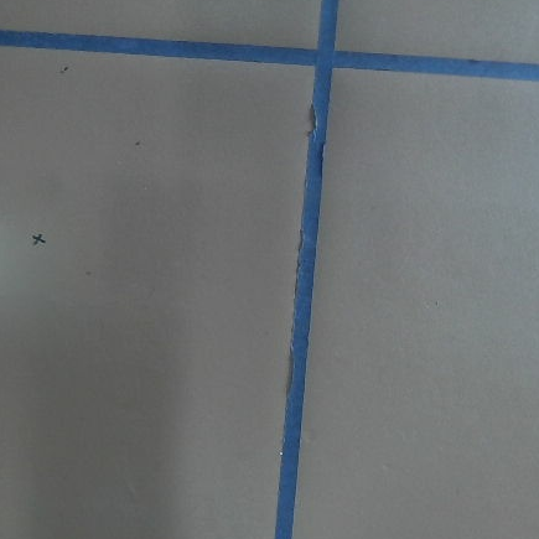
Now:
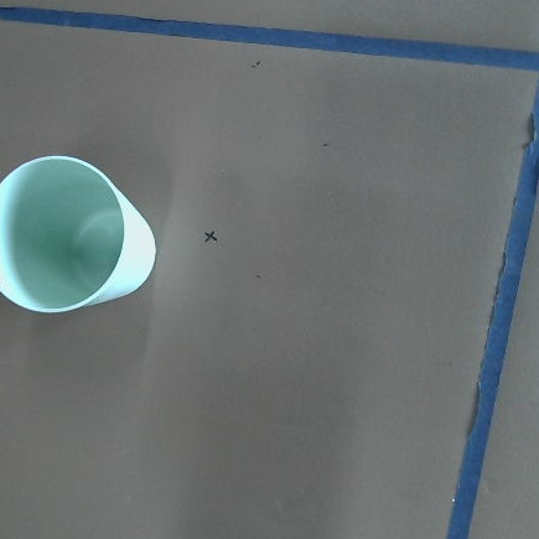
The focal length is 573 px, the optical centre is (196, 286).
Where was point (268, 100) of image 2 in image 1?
[79, 104]
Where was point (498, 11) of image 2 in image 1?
[276, 13]
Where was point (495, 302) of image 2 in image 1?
[298, 274]
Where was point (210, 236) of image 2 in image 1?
[38, 239]
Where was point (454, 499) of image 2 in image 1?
[281, 453]
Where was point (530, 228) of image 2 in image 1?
[320, 206]
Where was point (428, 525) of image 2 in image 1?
[262, 480]
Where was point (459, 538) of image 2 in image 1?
[289, 486]
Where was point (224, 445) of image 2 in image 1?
[74, 437]
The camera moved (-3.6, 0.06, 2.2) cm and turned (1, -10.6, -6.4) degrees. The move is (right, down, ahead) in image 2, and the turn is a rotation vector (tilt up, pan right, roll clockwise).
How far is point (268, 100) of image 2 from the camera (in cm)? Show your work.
Same point in image 1: (79, 104)
Lens distortion: small
Without the rotation = (79, 104) rotated by (-1, 10.6, 6.4) degrees = (207, 112)
Disparity in x = 207 - 268 = -61 px
Pixels from centre = 207 - 196 = 11 px
Depth = (focal length * move right - pixels from centre * move ahead) / disparity = (573 * (-3.6) - 11 * 2.2) / (-61) = (-2062.8 - 24.2) / (-61) = -2087 / (-61) = 34.2 cm
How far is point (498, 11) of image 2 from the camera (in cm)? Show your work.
Same point in image 1: (276, 13)
Lens distortion: small
Without the rotation = (276, 13) rotated by (-1, 10.6, 6.4) degrees = (418, 29)
Disparity in x = 418 - 498 = -80 px
Pixels from centre = 418 - 196 = 222 px
Depth = (focal length * move right - pixels from centre * move ahead) / disparity = (573 * (-3.6) - 222 * 2.2) / (-80) = (-2062.8 - 488.4) / (-80) = -2551.2 / (-80) = 31.9 cm
